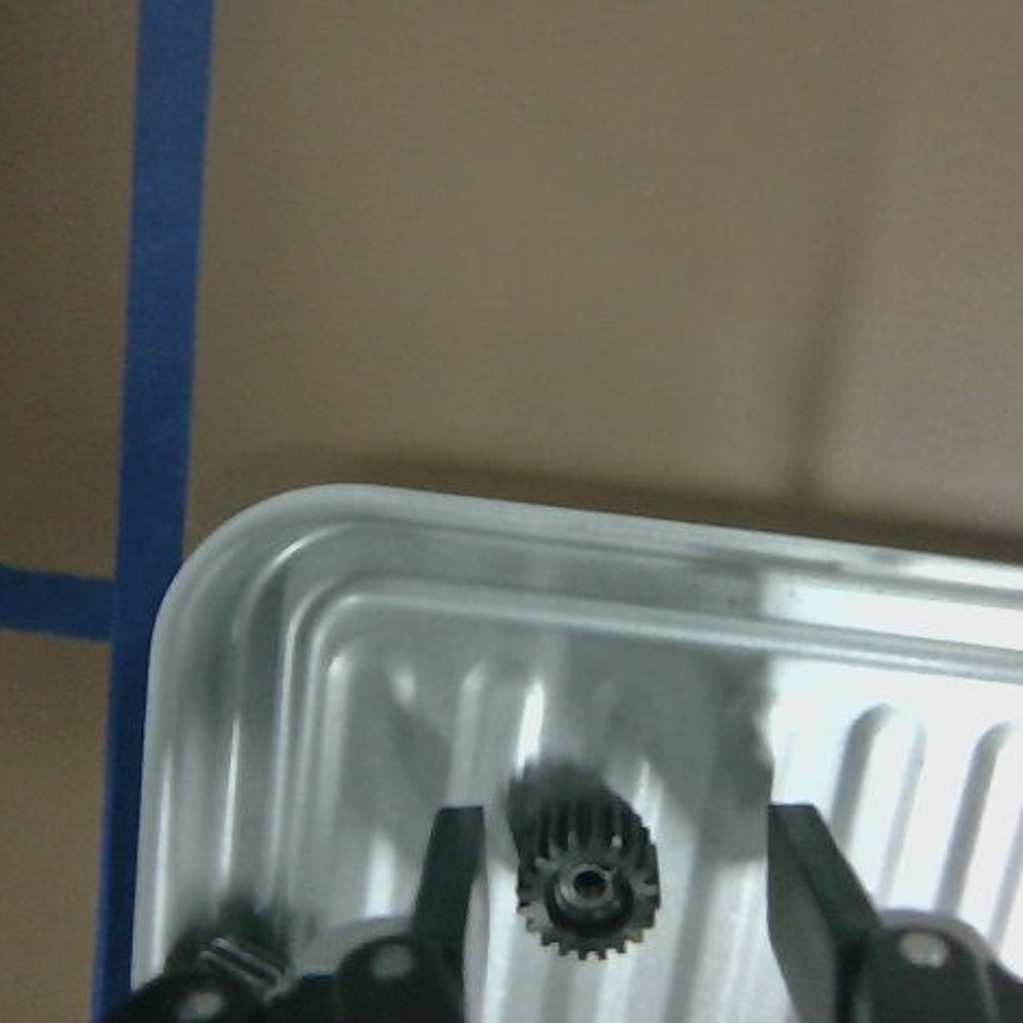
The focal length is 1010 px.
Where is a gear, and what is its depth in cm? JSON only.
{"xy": [586, 858], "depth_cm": 15.0}
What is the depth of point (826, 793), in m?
0.160
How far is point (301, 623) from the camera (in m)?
0.152
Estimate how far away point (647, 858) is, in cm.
15.3
